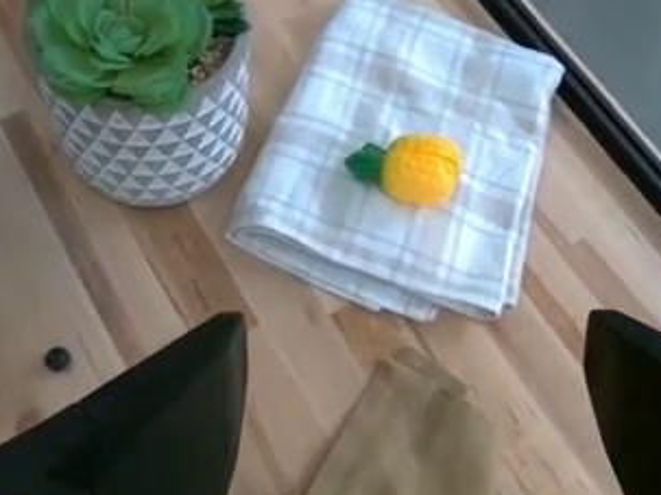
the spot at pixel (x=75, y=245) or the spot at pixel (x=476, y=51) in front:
the spot at pixel (x=75, y=245)
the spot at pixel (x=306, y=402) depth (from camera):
18.4 in
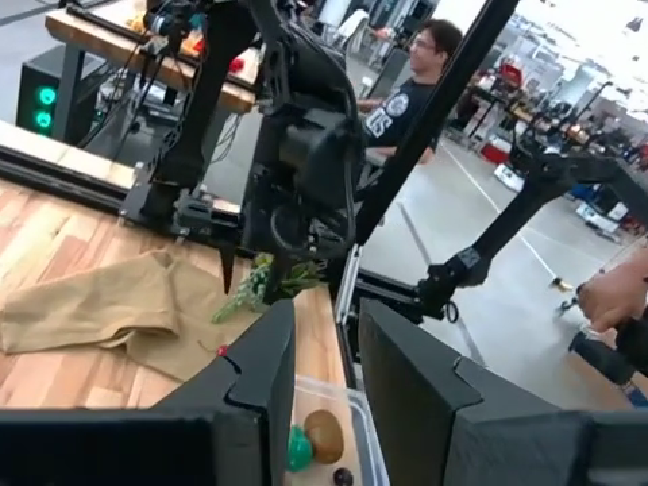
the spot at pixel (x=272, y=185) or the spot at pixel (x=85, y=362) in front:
the spot at pixel (x=272, y=185)
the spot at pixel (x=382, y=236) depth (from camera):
128.7 in
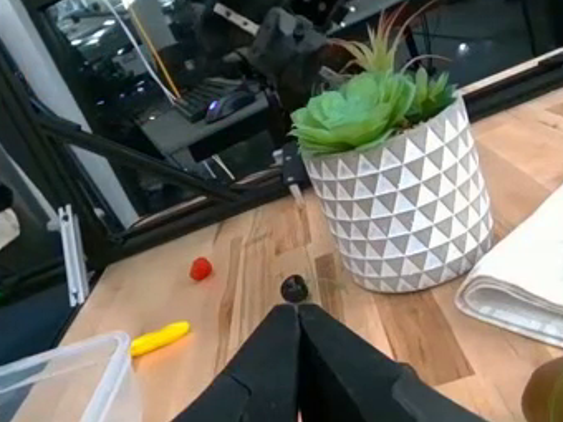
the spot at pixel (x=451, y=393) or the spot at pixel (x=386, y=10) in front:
the spot at pixel (x=451, y=393)
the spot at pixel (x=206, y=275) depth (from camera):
24.2 in
